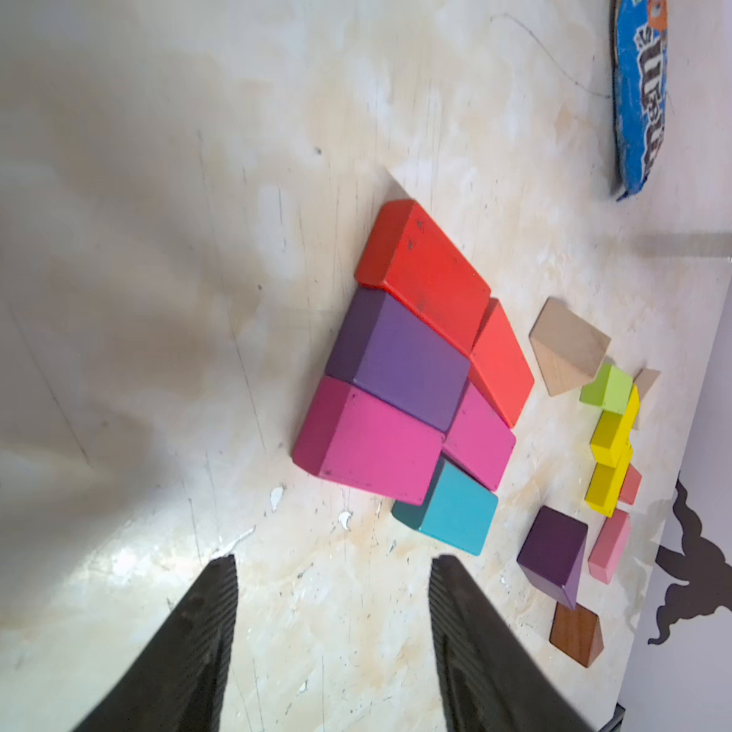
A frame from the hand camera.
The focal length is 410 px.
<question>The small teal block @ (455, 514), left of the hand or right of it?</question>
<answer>right</answer>
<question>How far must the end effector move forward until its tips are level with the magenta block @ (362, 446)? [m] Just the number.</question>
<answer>0.044</answer>
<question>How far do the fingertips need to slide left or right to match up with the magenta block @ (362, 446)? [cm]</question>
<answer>1.1 to the right</answer>
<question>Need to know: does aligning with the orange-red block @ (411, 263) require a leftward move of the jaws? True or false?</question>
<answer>False</answer>
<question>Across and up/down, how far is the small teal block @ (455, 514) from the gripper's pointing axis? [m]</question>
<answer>0.056 to the right, then 0.052 down</answer>
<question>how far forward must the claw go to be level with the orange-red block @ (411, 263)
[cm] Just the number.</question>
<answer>7.0</answer>
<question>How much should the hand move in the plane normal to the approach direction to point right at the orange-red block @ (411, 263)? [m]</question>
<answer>0.027 to the right, then 0.051 up</answer>
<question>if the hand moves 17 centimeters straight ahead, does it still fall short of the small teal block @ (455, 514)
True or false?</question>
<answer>False</answer>
